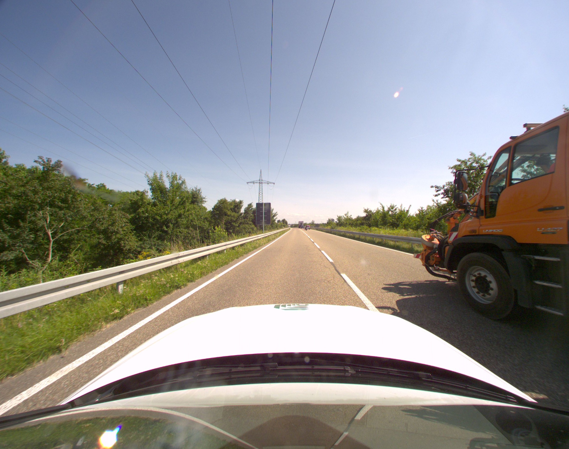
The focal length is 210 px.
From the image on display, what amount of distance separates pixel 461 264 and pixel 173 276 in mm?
6201

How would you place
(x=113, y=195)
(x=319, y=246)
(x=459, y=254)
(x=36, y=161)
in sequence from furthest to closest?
(x=113, y=195)
(x=319, y=246)
(x=36, y=161)
(x=459, y=254)

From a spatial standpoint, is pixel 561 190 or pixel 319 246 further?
pixel 319 246

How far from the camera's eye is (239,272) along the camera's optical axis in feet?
22.7

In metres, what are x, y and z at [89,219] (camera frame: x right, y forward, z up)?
(-10.17, 10.89, 0.19)

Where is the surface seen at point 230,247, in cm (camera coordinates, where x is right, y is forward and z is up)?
(-313, 1154, -131)

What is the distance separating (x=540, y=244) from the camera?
2.82 m

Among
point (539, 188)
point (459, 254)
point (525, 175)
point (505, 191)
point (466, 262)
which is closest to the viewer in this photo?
point (539, 188)

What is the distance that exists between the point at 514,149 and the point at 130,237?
1649 cm

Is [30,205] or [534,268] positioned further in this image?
[30,205]

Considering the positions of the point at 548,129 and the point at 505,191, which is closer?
the point at 548,129

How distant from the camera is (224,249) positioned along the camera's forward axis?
10205 millimetres

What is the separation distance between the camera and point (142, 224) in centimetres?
1540

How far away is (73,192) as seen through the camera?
10.7m

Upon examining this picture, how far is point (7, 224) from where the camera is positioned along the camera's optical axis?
9.27 m

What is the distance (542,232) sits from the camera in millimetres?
2686

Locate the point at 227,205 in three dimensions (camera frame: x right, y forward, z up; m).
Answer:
(-8.58, 29.93, 2.43)

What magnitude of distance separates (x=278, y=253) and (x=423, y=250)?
7406 millimetres

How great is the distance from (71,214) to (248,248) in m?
8.51

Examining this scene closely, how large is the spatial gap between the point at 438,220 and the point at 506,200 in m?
2.31

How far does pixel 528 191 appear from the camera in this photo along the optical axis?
2866 millimetres

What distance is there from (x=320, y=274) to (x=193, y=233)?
959 inches

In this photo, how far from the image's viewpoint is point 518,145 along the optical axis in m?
3.08
